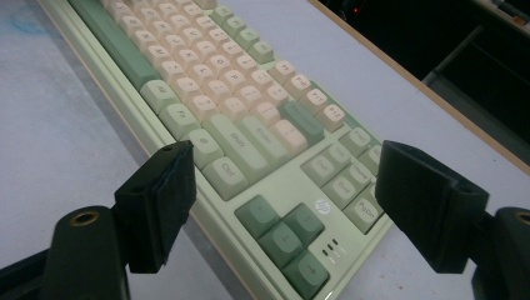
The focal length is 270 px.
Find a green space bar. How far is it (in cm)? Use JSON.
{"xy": [135, 65], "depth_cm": 17.9}
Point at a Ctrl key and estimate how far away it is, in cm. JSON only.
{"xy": [221, 171], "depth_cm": 15.0}
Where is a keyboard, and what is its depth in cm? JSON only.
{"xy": [199, 84], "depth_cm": 19.4}
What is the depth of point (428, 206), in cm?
7.6
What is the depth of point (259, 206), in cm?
14.6
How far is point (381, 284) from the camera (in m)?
0.176
